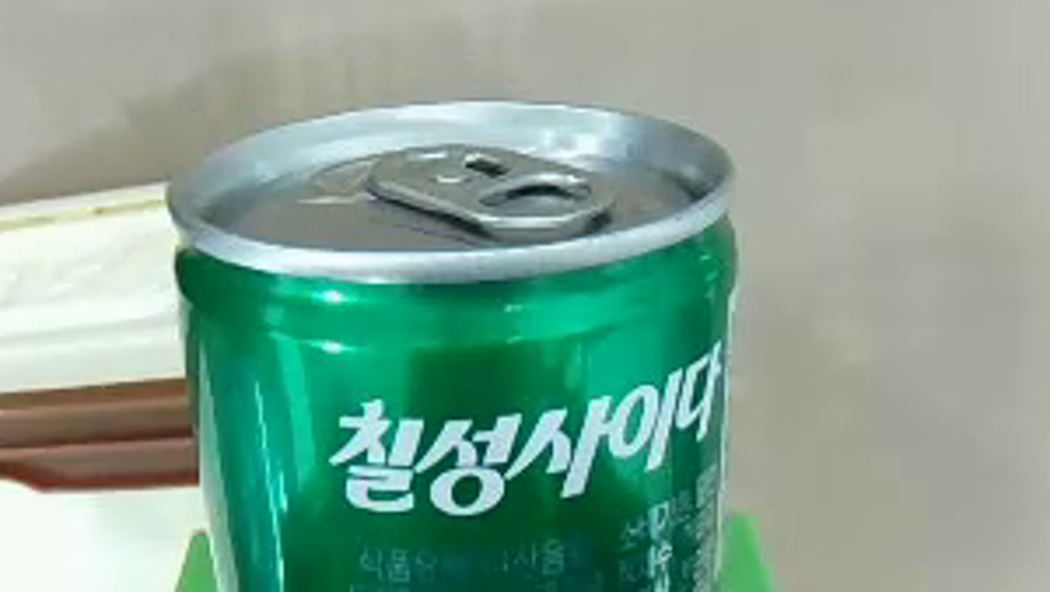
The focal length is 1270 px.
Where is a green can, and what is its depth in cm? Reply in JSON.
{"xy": [460, 306], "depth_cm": 9.7}
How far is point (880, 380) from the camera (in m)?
0.389
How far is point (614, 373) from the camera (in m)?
0.101
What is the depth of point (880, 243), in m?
0.377
